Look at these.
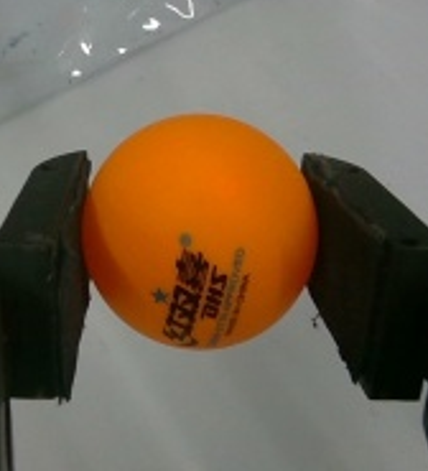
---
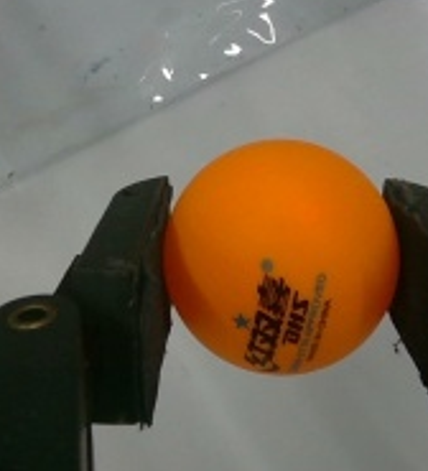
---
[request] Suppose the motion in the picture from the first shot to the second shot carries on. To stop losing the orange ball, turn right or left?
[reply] Right.
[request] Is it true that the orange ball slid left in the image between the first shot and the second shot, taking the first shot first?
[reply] No.
